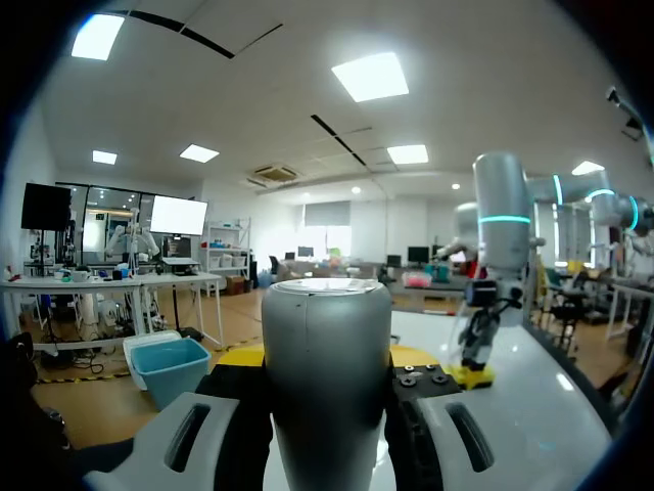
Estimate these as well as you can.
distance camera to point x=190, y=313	2.628 meters.
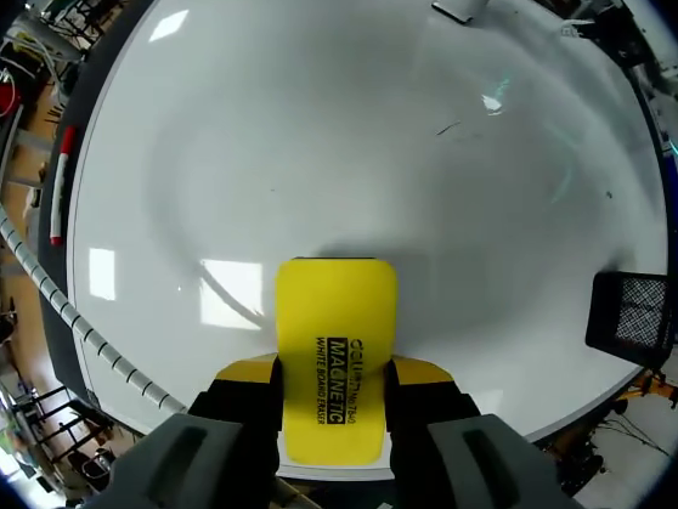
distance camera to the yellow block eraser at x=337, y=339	0.094 meters.
